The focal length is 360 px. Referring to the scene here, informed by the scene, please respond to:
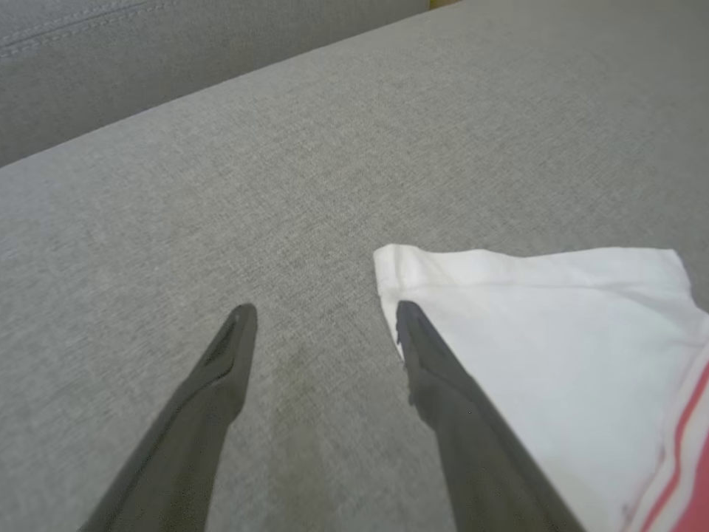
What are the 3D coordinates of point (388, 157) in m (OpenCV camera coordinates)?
(0.016, -0.051, 0.172)

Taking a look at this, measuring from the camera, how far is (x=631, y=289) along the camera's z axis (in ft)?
0.514

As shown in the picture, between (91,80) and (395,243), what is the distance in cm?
25.0

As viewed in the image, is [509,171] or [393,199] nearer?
[393,199]

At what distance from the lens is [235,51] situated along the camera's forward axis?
294 mm

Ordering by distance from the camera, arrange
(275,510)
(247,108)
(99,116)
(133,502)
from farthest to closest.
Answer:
(99,116) > (247,108) > (275,510) > (133,502)

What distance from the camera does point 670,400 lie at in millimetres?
136

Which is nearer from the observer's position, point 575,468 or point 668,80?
point 575,468

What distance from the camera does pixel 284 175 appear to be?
0.158m

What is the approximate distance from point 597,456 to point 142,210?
0.191m

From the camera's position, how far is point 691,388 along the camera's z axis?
13.6 centimetres

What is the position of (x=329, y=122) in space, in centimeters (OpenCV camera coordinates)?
(-1.3, -7.0, 17.9)

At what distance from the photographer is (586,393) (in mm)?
136

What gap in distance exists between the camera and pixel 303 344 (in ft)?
0.412

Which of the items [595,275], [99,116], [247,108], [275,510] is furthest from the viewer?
[99,116]

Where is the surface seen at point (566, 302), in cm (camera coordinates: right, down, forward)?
(8.5, 1.5, 15.1)

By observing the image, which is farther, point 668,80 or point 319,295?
point 668,80

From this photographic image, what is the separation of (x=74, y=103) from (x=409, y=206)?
0.249 m

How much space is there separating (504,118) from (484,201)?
6.1 cm

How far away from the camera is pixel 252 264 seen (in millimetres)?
136

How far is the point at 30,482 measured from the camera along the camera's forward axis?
9.2 cm

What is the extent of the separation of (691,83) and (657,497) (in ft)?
0.928

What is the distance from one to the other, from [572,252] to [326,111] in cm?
13.1
